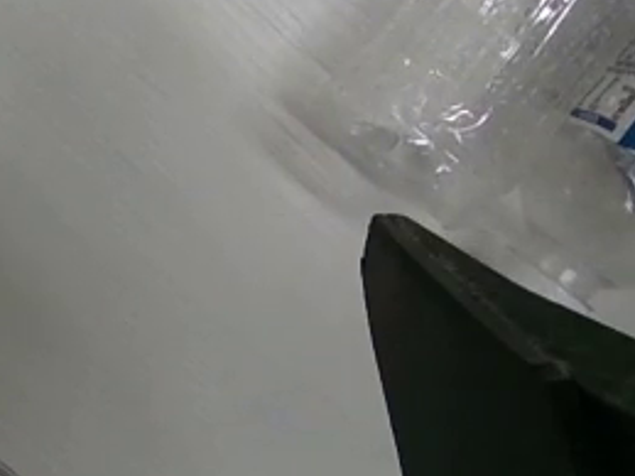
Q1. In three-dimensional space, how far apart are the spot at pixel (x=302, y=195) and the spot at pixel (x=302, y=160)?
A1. 1.2 centimetres

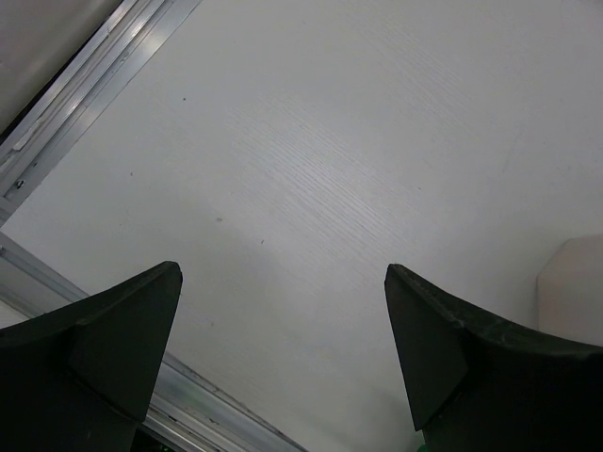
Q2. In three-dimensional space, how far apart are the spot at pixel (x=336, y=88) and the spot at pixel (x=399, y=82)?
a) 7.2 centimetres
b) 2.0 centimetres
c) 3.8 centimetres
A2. a

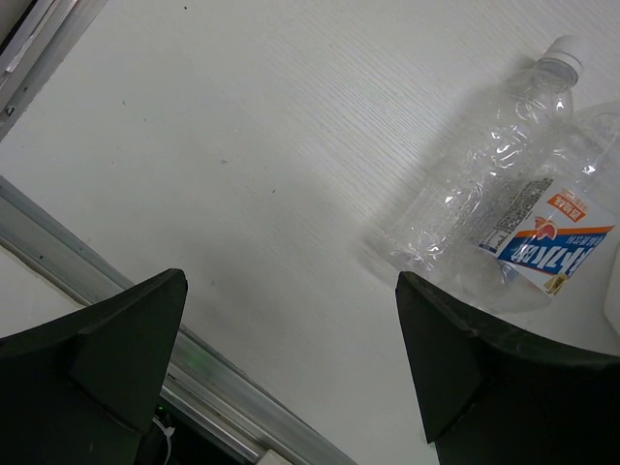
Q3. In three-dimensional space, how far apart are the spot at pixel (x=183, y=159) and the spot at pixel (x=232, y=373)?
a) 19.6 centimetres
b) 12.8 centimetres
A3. a

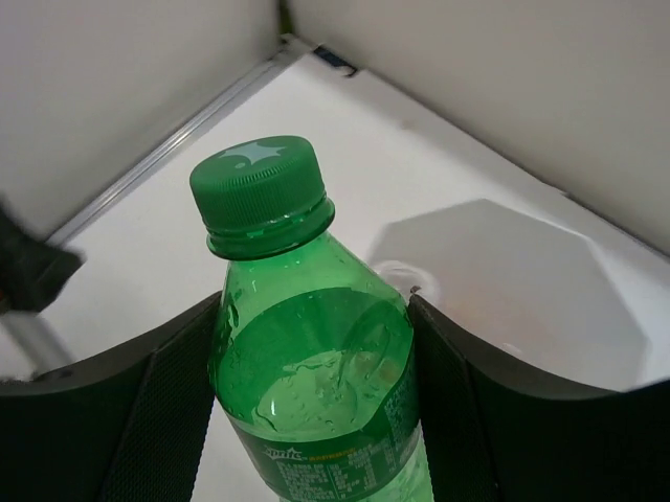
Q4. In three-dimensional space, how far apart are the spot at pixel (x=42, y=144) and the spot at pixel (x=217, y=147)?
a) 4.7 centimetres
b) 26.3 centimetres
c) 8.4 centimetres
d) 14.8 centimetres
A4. b

